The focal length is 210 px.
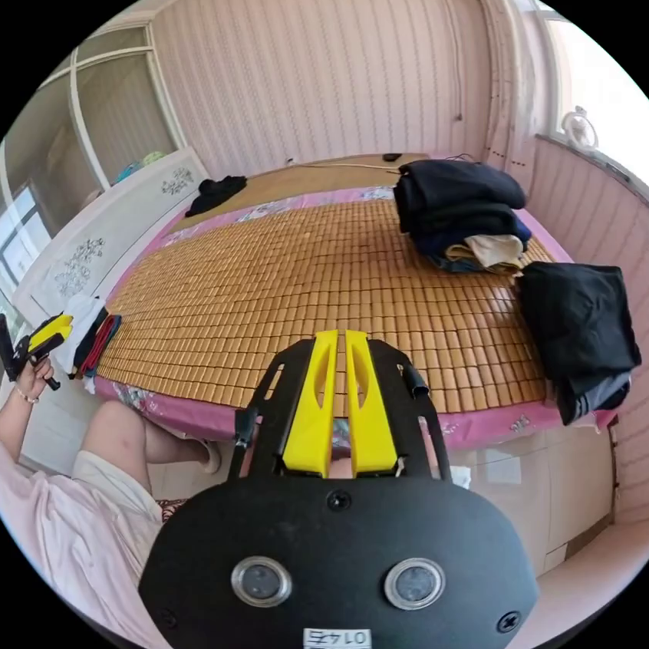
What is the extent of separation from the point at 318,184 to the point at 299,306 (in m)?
0.768

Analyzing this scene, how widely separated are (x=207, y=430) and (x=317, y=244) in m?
0.509

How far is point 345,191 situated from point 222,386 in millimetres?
802

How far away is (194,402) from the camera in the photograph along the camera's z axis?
1.162 feet

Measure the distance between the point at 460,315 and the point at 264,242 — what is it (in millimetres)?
579

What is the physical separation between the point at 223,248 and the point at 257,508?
791mm

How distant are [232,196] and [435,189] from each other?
1250 mm

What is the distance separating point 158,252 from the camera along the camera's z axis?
0.904 meters

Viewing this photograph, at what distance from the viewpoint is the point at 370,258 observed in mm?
476

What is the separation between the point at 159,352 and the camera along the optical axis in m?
0.449

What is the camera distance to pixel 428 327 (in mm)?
339

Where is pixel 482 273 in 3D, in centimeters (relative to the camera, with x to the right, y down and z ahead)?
(34.1, -11.5, 38.5)

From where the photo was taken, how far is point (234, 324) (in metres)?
0.442

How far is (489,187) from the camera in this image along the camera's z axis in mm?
293

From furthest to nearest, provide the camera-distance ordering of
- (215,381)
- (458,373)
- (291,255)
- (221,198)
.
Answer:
1. (221,198)
2. (291,255)
3. (215,381)
4. (458,373)

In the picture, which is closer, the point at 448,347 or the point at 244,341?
the point at 448,347

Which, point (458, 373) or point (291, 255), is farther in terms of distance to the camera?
point (291, 255)

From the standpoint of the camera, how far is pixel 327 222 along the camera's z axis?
630mm

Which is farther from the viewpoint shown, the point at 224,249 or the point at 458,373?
the point at 224,249

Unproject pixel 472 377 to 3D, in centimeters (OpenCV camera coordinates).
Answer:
(22.2, 7.8, 27.2)

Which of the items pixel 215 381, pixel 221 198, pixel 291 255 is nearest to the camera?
pixel 215 381

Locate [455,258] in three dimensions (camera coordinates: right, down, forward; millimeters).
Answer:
(264, -137, 378)

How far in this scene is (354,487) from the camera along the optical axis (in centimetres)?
4.5
